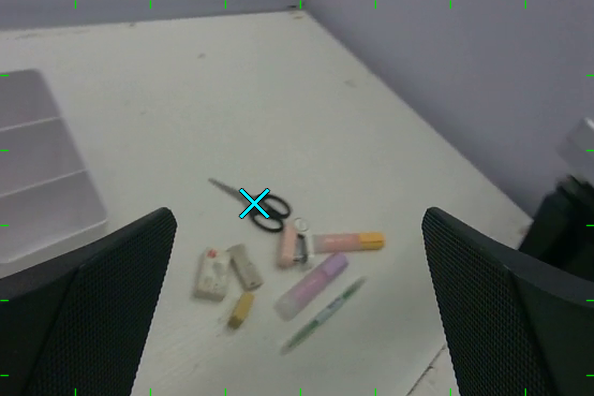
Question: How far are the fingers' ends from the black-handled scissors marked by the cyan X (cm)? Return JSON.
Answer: {"value_cm": 41.3}

